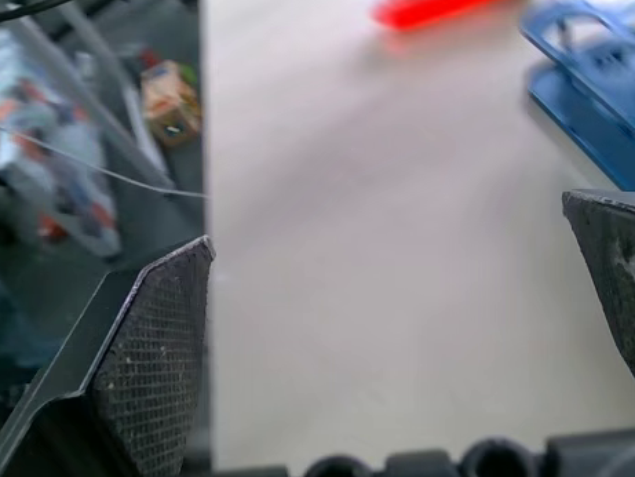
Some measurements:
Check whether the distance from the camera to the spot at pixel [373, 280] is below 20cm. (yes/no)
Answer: no
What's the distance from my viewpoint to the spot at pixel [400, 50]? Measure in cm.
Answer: 37.5cm
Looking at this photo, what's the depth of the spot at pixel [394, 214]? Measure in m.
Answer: 0.289m
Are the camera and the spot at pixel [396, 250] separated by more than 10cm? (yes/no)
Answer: yes
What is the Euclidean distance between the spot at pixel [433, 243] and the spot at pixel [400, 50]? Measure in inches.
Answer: 6.8in
